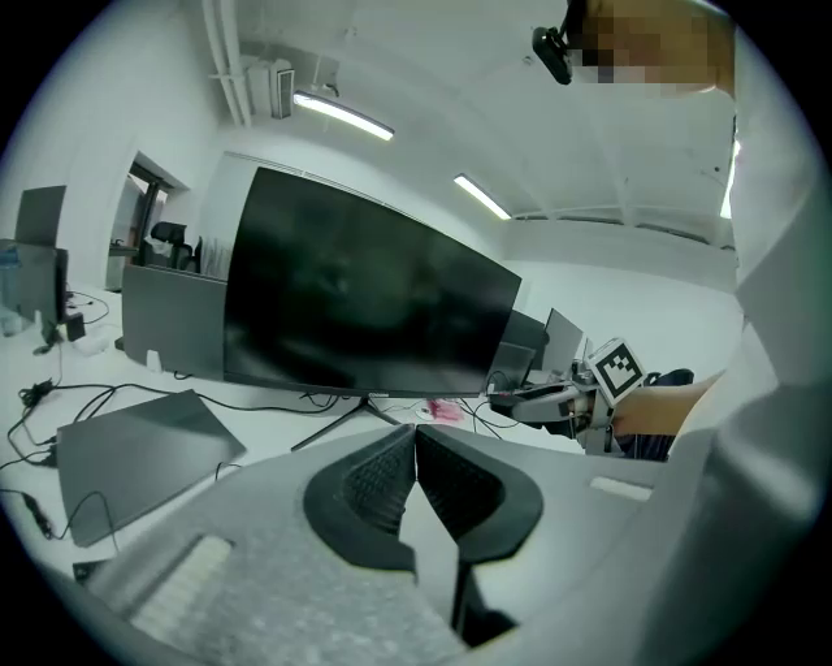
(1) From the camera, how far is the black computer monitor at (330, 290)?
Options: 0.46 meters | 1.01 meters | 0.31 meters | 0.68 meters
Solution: 0.31 meters
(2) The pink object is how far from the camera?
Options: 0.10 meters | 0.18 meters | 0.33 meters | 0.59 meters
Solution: 0.59 meters
